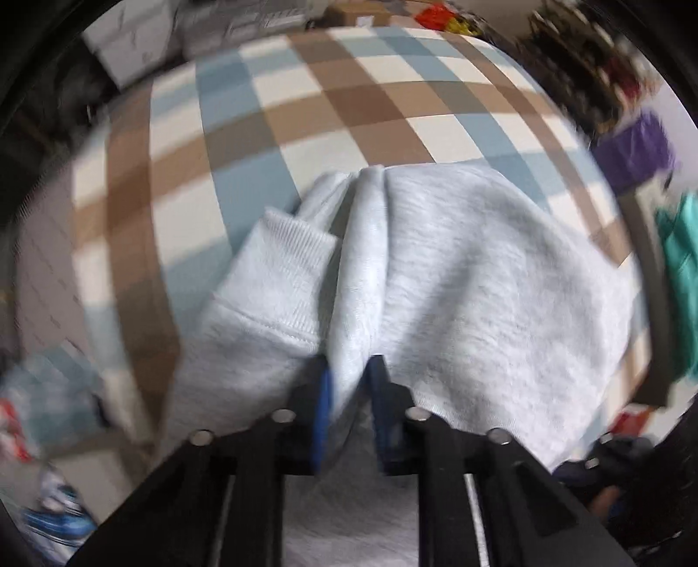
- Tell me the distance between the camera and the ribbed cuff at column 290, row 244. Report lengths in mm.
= 117
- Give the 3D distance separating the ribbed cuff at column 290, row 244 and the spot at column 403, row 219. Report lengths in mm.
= 53
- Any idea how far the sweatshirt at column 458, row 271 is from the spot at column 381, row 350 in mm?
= 51
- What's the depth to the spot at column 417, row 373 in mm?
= 108
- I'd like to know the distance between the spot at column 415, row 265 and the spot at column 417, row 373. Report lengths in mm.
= 47
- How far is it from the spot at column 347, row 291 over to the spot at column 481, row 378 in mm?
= 67
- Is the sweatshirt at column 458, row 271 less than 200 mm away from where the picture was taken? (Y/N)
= Y
